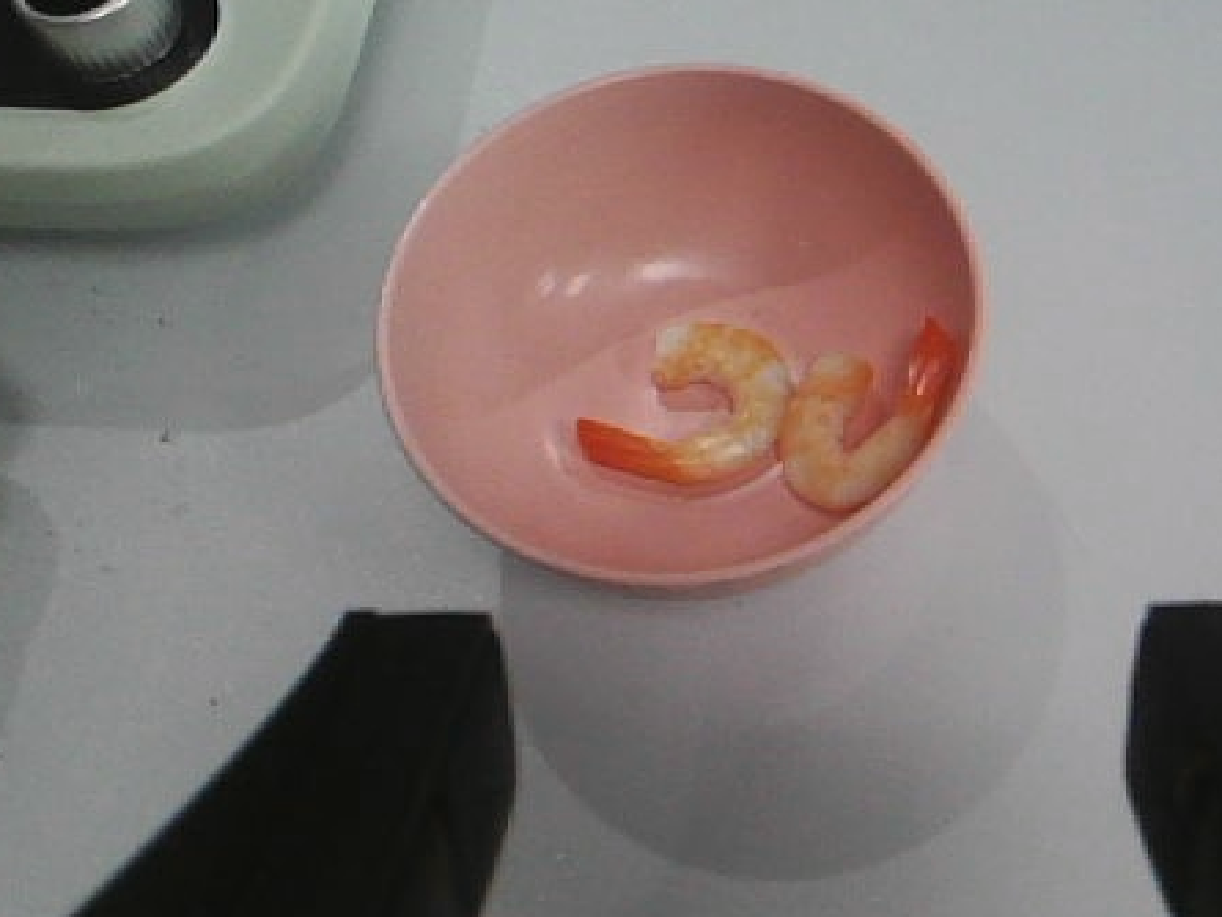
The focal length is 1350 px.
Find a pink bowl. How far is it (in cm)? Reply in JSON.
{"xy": [654, 196], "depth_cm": 34.7}
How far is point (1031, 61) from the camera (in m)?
0.41
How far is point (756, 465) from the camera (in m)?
0.33
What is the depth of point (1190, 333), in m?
0.36
